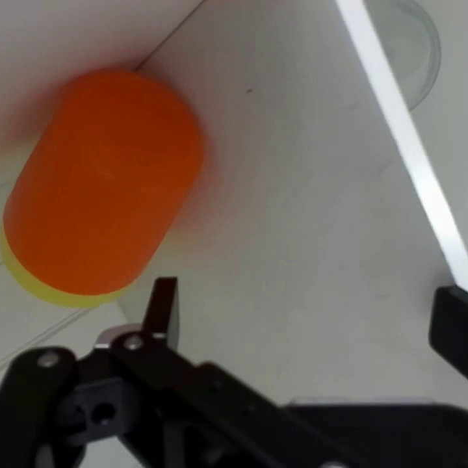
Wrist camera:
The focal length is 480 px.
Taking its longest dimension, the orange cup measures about 101 mm.
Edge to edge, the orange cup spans 61 mm.
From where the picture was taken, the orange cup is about 174 mm away.
